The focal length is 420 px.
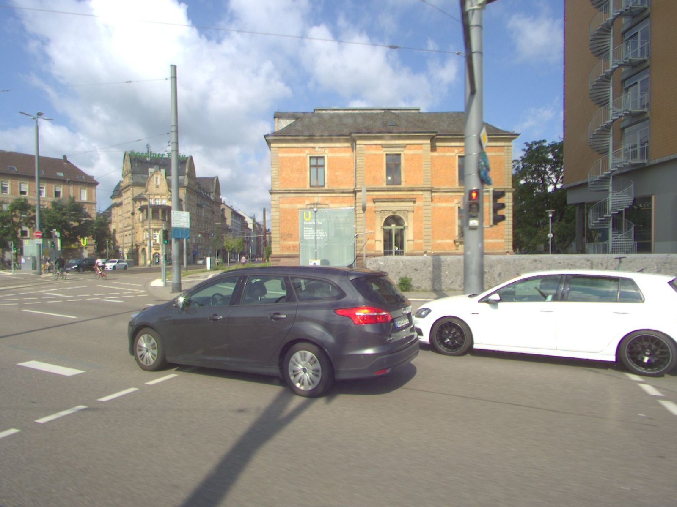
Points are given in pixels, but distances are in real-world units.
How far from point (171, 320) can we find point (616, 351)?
20.3 feet

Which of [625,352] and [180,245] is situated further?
[180,245]

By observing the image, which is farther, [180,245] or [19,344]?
[180,245]

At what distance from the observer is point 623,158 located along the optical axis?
112 feet

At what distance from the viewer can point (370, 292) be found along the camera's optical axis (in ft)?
18.9

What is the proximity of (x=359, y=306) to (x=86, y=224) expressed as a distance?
79.0 m

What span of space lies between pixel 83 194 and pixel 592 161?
268 feet

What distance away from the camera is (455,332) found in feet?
22.7

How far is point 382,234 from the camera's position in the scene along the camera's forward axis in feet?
132

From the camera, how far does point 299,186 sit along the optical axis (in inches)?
1356

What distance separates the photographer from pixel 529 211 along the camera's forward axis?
2580 inches

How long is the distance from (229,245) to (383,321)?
59128 mm

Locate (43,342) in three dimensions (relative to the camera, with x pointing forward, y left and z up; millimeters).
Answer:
(7928, 5824, -1702)

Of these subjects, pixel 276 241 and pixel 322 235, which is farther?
pixel 276 241

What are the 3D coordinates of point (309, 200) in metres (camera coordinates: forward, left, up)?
(34.47, 2.45, 4.27)

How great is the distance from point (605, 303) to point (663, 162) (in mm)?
30722

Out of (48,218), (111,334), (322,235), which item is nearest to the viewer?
(111,334)

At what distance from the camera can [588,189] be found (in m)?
33.3

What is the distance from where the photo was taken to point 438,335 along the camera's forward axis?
7.09 metres

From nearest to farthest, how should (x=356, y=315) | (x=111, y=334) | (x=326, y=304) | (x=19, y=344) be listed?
(x=326, y=304), (x=356, y=315), (x=19, y=344), (x=111, y=334)

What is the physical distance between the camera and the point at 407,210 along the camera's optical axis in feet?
112

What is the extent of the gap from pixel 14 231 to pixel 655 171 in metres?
82.6

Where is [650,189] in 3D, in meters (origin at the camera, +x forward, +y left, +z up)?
(31.32, -22.64, 4.49)
